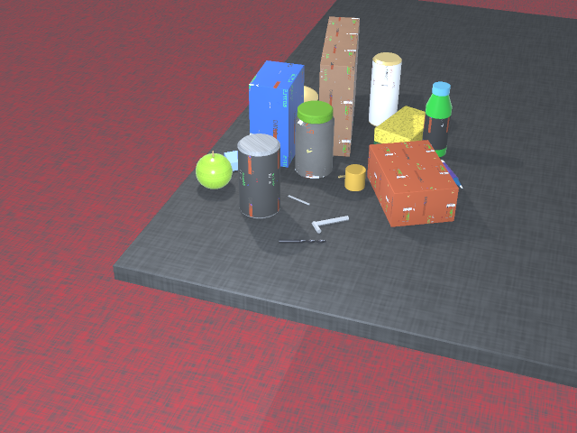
Prompt: In terms of depth, which comes first from the camera: the box at x=340, y=78 or the spot at pixel x=311, y=306?
Response: spot at pixel x=311, y=306

Prompt: camera to the bottle at x=438, y=117 distance pls
Report lengths in meters. Just the number.
Response: 1.40

Prompt: How far apart are the bottle at x=438, y=117 and the can at x=259, y=175 in real space, point to point (meters)? Just the number.
Response: 0.36

Prompt: Which object, the spot at pixel x=33, y=250 or the hex key at x=328, y=222, has more distance to the camera?
Response: spot at pixel x=33, y=250

Prompt: In three-dimensional space, how far apart are the spot at pixel x=398, y=188 and the hex key at x=328, y=222 (meters)? Just the number.
Response: 0.12

Prompt: How far away from the viewer does the can at x=259, y=175 sit (meters)? Just the number.
Response: 1.23

Prompt: Depth to the spot at pixel x=398, y=188, please. Report lengths in meters. Just the number.
Response: 1.24

Prompt: How far into the scene is the spot at pixel x=297, y=241, counting from the camera (meters)? Just the number.
Response: 1.23

